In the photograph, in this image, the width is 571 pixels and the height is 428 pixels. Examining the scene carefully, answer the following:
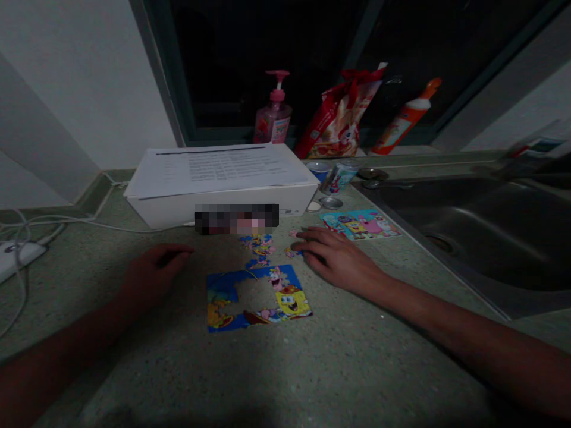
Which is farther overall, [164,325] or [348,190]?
[348,190]

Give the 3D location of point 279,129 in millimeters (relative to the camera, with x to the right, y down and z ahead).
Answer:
(-18, -295, 492)

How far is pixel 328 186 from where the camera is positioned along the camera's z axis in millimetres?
529

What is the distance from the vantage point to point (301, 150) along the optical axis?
2.041ft

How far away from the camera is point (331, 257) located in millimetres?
312

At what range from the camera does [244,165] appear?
0.374 metres

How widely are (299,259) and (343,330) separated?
14.0 centimetres

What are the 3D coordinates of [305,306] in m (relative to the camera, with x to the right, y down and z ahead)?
(0.027, 0.187, 0.294)

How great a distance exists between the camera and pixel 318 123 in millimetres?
520

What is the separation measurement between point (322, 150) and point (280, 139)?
131mm

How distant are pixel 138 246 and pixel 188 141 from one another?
1.392 ft

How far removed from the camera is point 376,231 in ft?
1.491

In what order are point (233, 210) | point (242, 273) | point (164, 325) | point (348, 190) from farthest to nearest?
point (348, 190)
point (233, 210)
point (242, 273)
point (164, 325)

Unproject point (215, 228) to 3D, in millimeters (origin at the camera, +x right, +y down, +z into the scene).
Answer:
(-136, 38, 337)

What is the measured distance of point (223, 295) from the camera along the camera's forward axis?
0.277m

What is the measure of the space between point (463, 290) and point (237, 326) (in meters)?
0.380

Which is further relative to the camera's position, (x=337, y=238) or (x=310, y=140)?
(x=310, y=140)

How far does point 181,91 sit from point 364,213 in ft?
2.007

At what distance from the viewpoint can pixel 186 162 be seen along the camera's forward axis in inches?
14.04

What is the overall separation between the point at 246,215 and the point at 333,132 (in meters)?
0.384

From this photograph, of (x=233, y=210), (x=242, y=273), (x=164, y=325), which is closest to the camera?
(x=164, y=325)

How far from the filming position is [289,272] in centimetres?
33.5

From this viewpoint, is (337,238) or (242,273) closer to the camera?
(242,273)
